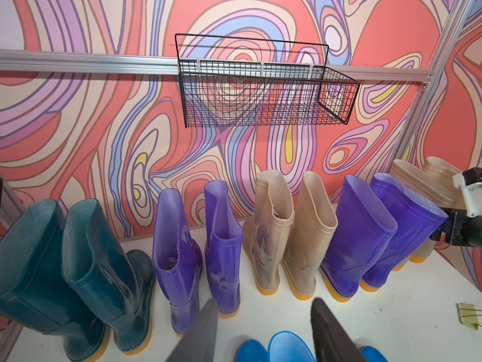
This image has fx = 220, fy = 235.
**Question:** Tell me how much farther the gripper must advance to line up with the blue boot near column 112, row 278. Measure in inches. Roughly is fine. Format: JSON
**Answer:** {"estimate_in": 7}

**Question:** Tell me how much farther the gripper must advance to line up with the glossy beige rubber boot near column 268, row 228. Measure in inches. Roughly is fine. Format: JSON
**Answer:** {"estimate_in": 11}

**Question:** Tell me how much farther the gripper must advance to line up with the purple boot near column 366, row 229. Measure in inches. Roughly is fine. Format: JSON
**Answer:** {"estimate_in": 11}

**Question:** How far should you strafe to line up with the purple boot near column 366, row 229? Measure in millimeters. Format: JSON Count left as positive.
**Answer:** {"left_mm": -196}

